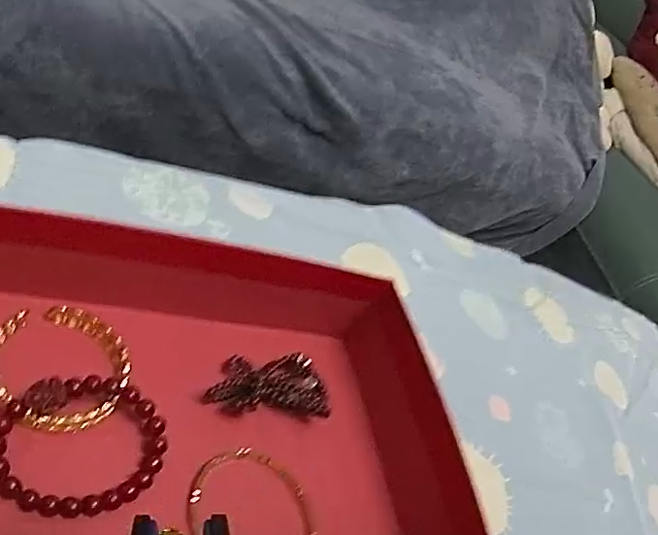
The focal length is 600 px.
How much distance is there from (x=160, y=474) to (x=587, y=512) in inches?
11.11

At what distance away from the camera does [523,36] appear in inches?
47.63

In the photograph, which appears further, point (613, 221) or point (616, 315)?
point (613, 221)

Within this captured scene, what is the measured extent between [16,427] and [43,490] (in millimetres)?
28

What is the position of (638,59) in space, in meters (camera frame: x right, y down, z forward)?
(1.122, -0.760, 1.827)

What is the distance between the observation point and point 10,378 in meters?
0.20

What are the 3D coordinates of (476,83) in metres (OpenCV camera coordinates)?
(0.286, -0.347, 1.067)

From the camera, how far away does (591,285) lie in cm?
114.3

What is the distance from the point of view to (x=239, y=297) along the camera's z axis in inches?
10.80

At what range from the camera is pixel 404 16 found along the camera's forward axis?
1094 millimetres

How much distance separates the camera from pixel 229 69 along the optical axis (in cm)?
74.8

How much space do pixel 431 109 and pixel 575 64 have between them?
23.42 inches

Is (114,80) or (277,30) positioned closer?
(114,80)

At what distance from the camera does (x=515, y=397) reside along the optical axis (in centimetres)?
37.8

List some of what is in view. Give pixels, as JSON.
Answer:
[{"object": "gold bangle", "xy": [58, 368]}, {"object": "thin gold bracelet", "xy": [257, 514]}, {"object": "dark red bead bracelet", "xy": [78, 455]}]

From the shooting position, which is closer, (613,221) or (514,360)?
(514,360)

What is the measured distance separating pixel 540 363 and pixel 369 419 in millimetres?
195

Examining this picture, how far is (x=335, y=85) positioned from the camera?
0.83m
